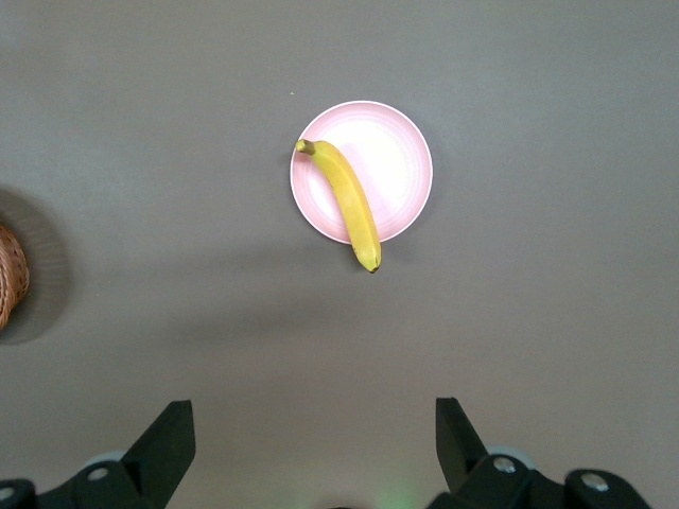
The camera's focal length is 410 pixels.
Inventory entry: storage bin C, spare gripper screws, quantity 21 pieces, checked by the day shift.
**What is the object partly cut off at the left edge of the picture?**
It is a brown woven item that looks like a wicker basket.

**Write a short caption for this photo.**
A banana rests across a pink plate as a robot gripper hovers nearby.

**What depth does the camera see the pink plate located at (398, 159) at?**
The camera is 0.579 m from the pink plate located at (398, 159).

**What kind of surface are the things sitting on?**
A plain, smooth grey surface

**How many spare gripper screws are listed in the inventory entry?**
21 pieces

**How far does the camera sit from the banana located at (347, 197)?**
Looks like 0.549 m.

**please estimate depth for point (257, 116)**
Estimated at 0.580 m.

